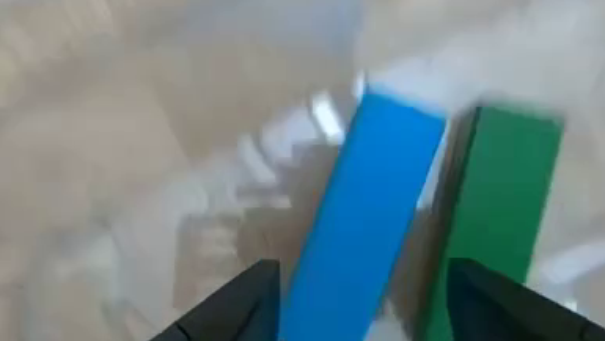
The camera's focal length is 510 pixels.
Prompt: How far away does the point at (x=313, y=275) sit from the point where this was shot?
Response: 0.141 meters

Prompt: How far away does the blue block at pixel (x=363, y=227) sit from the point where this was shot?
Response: 0.140 meters

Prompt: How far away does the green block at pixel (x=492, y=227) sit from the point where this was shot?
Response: 0.137 meters

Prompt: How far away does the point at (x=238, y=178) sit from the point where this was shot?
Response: 0.160 meters

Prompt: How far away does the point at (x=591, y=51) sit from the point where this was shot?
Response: 0.154 meters

